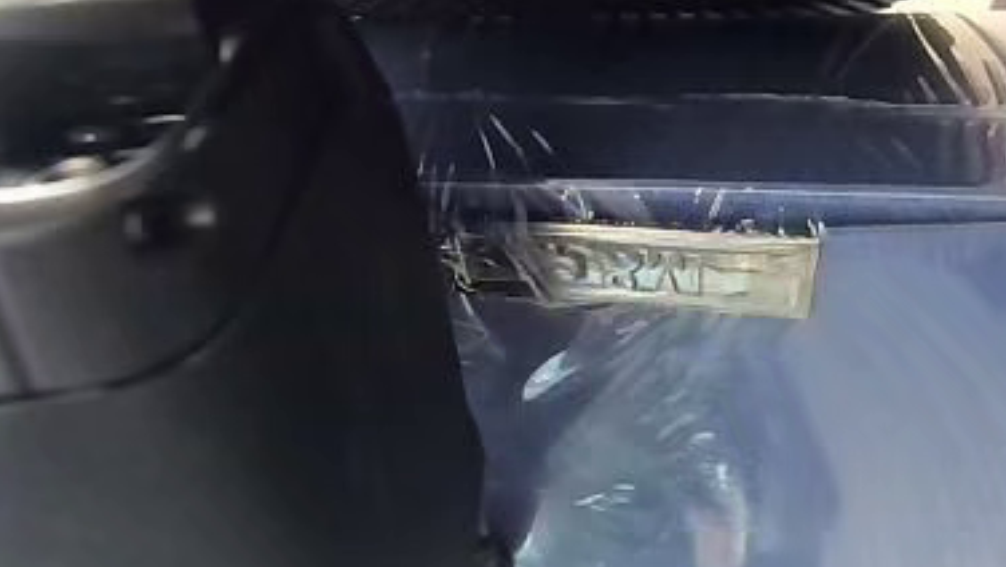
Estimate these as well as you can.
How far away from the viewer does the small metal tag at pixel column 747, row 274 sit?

Approximately 83 mm.

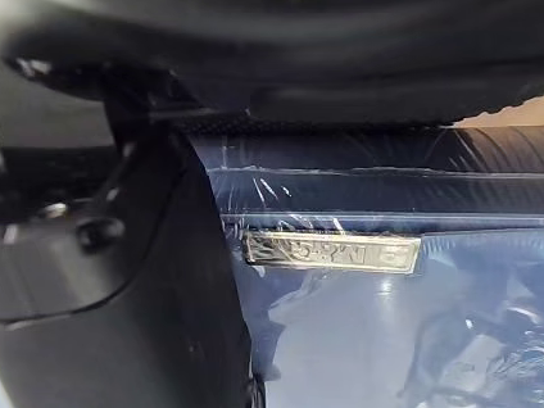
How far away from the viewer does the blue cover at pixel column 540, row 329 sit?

Approximately 98 mm.

